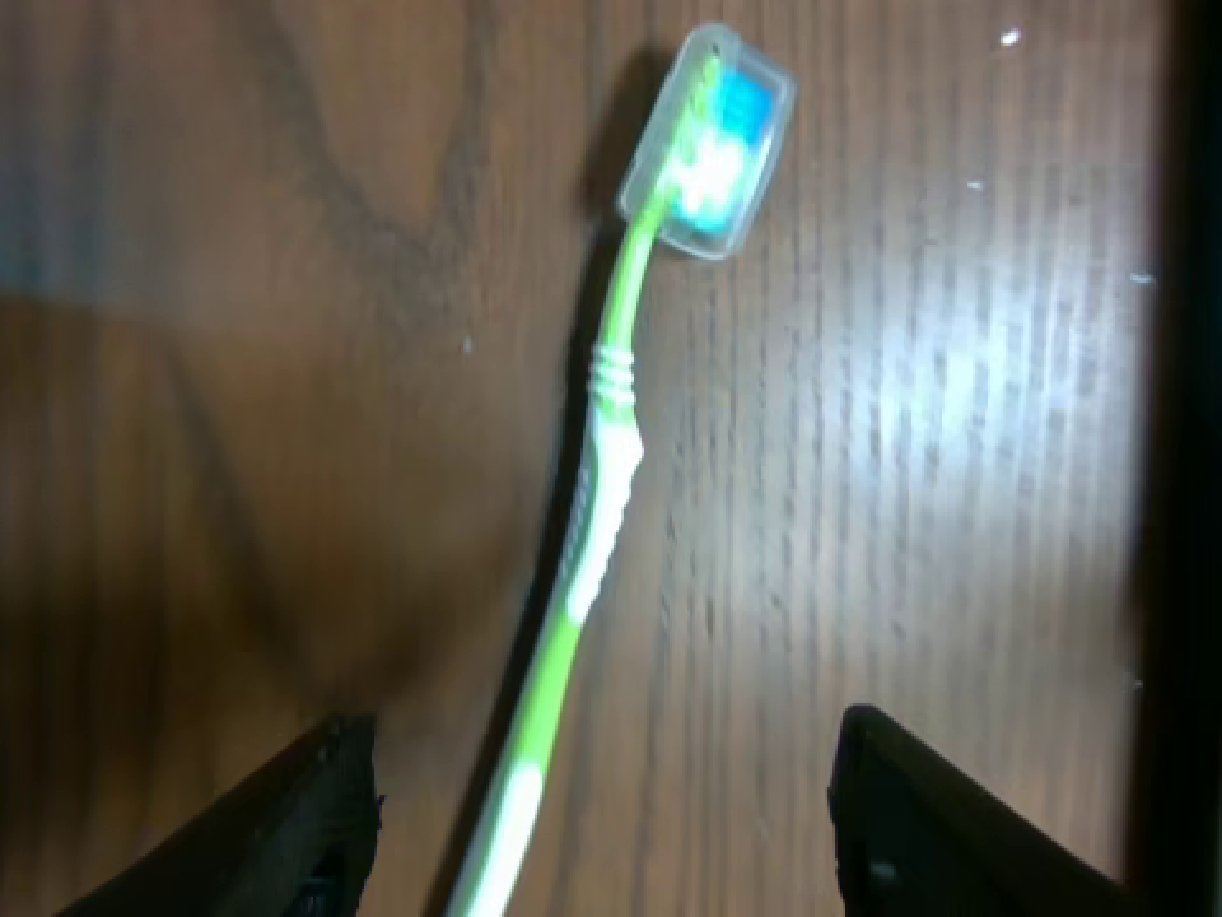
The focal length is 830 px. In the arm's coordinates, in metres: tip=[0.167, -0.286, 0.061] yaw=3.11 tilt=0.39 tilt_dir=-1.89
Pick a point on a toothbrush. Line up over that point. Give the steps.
Toothbrush: pixel (709, 151)
Spot straight below the gripper: (541, 604)
Offset right in the picture ≈ 0.029 m
Offset up in the picture ≈ 0.084 m
Picture right, in the arm's axes = (cos(yaw), sin(yaw)) = (cos(3.11), sin(3.11)) = (-1.000, 0.032)
Picture up, in the arm's axes = (-sin(yaw), cos(yaw)) = (-0.032, -1.000)
Move = offset right × picture right + offset up × picture up = 0.029 × (-1.000, 0.032) + 0.084 × (-0.032, -1.000) = (-0.032, -0.083) m
New position = tip + move = (0.167, -0.286) + (-0.032, -0.083) = (0.135, -0.369) m
Distance to move = √((-0.032)² + (-0.083)²) = 0.089 m
Already lined up (within 0.02 m)? 0.089 ≥ 0.02, so no
